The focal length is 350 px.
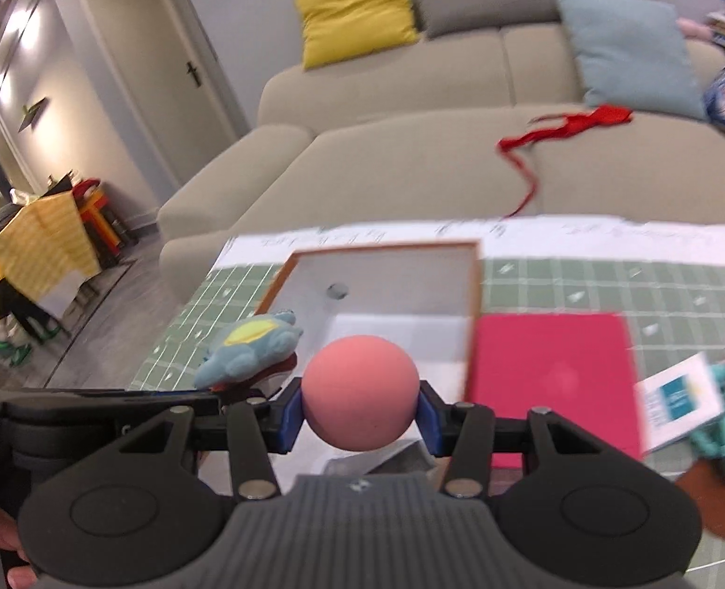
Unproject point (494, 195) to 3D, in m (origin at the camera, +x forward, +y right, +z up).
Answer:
(0.584, 0.236, 0.180)

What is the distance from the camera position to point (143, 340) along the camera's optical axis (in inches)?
52.97

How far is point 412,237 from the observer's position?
548 millimetres

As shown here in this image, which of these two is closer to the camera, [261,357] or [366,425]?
[366,425]

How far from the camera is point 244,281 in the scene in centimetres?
60.7

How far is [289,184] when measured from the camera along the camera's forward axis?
90.0 centimetres

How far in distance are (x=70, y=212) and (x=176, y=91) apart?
3.995ft

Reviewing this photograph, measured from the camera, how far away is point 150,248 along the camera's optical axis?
2.117 m

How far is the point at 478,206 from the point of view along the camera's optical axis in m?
0.573

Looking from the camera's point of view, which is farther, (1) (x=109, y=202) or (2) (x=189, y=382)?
(1) (x=109, y=202)

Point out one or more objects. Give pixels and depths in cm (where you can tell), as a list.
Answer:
- white packet [679, 402]
- red ribbon [564, 130]: 61.4 cm
- magenta box [552, 378]: 19.6 cm
- pink foam ball [360, 393]: 12.2 cm

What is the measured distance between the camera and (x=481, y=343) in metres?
0.233

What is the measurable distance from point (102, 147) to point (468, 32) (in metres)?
2.428

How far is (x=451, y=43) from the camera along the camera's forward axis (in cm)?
89.5

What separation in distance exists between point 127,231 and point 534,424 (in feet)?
9.809

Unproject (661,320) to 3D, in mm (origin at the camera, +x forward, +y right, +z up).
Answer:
(298, 347, -27)

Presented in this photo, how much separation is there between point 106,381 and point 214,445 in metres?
1.647

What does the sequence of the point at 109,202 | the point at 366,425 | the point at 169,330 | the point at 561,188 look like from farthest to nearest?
the point at 109,202 > the point at 169,330 > the point at 561,188 > the point at 366,425
